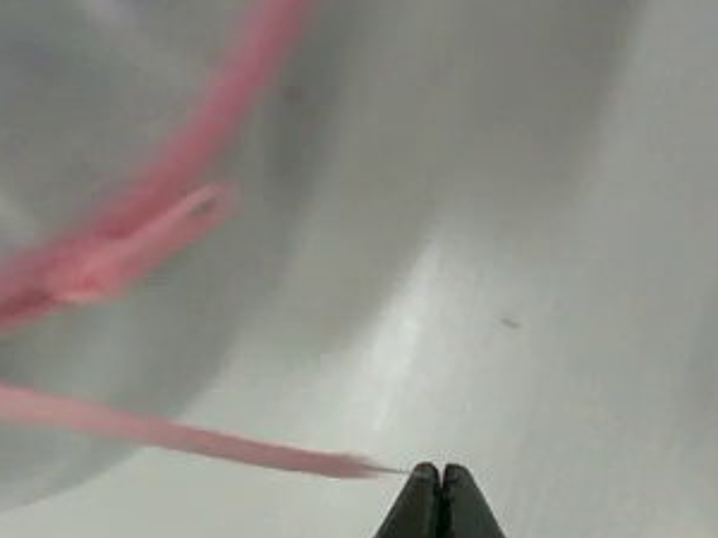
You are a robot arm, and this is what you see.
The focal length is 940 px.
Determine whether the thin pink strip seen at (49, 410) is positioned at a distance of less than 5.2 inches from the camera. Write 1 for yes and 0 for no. 0
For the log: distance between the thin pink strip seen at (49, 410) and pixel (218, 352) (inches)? 2.5 inches
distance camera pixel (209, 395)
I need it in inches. 10.8 inches
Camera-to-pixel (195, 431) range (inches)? 11.0 inches
